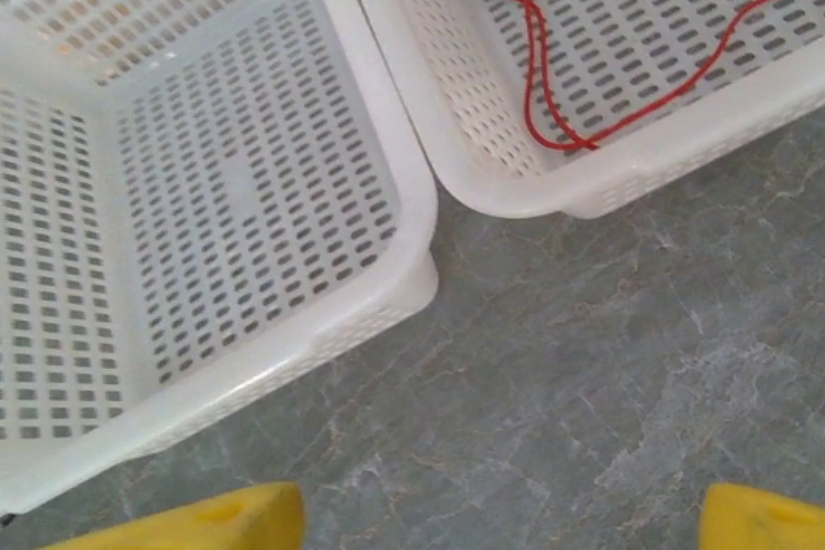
<question>How far left or right of the fingertips is the white basket located at (217, 208)?</question>
<answer>Left by 0.179 metres.</answer>
<question>Compute the distance along the gripper's forward axis from the finger tips to the white basket located at (217, 208).</question>
<answer>Around 0.294 metres.</answer>
